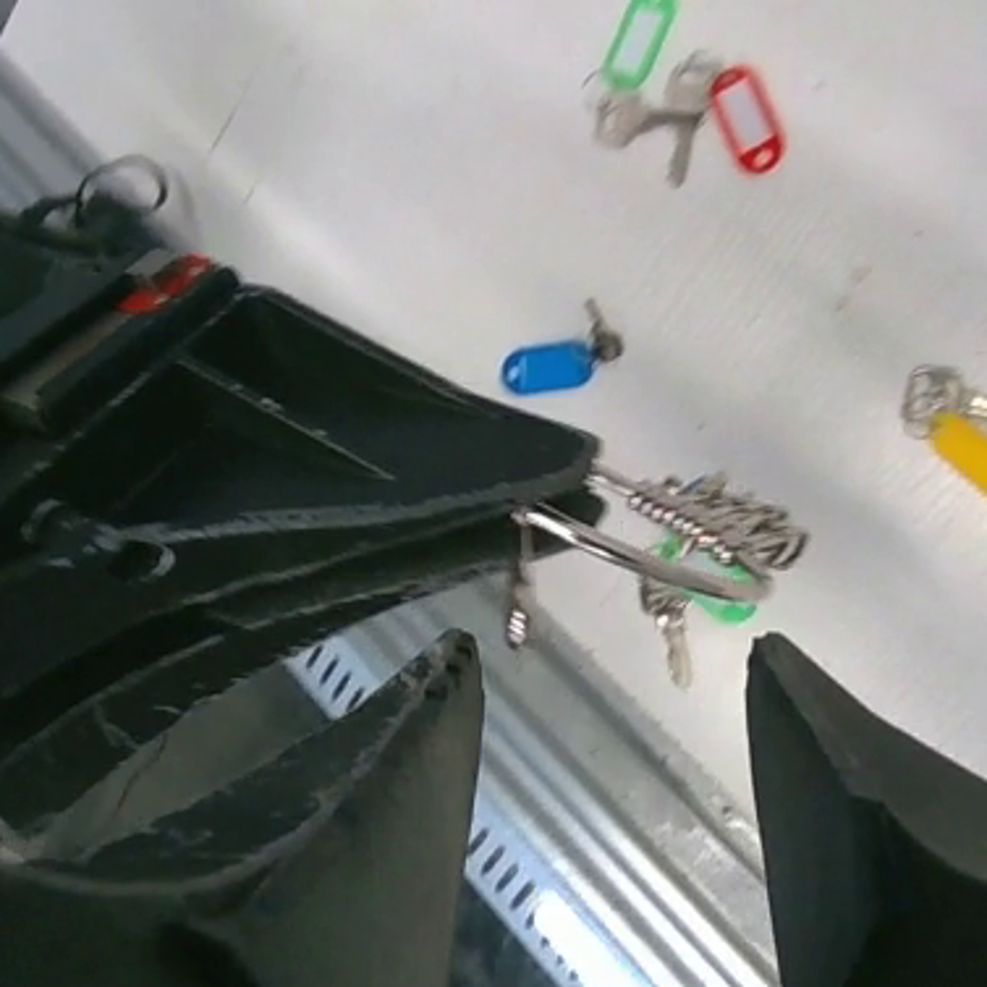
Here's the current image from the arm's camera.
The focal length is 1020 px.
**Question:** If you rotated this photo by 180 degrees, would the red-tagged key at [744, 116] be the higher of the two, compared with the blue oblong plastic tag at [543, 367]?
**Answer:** no

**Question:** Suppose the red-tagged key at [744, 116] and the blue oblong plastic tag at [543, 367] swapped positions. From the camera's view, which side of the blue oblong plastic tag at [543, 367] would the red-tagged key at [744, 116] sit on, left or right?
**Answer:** left

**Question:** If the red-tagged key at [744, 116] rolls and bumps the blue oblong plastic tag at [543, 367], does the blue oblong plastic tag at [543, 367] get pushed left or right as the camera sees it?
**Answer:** left

